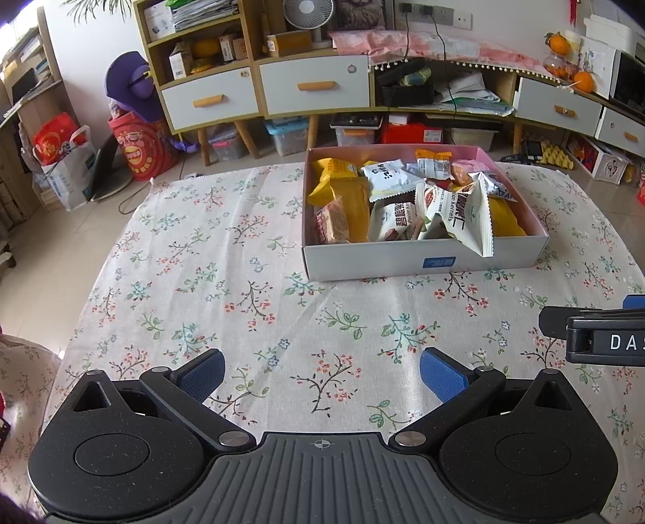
1. Would the white snack at column 390, row 222 make it through a 6.4 centimetres-wide passage?
[a] No [b] Yes
[b]
2. between the red box at column 410, row 133 and the white snack at column 390, row 222 which is further from camera
[a] the white snack [b] the red box
[b]
3. What's the camera depth reading for the pink box at column 404, row 257?
[a] 26.0 centimetres [b] 79.3 centimetres [c] 14.9 centimetres [d] 45.4 centimetres
[a]
